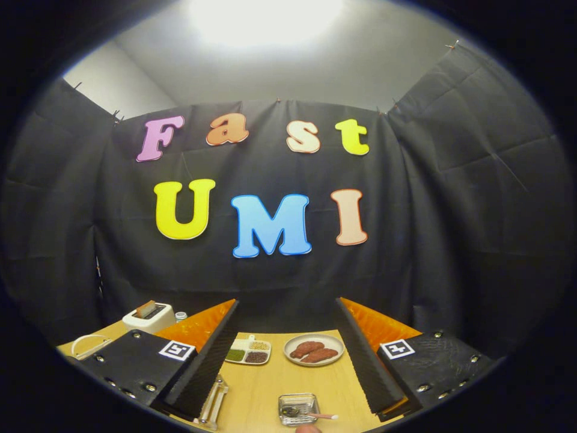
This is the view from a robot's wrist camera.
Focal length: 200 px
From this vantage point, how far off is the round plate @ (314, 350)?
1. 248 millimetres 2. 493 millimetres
2. 493 millimetres
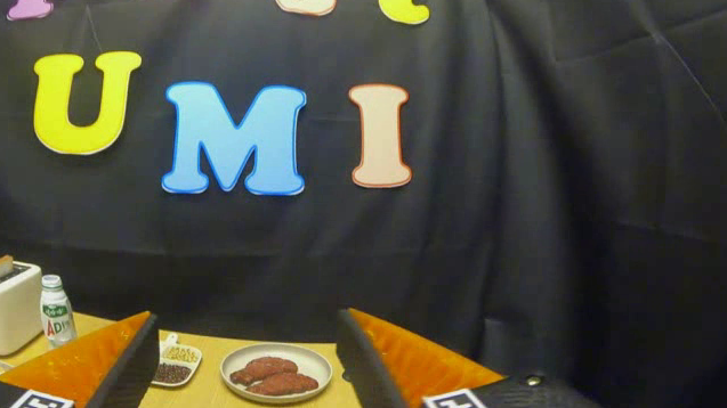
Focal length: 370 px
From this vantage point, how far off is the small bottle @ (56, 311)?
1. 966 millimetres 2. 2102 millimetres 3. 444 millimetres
3. 444 millimetres
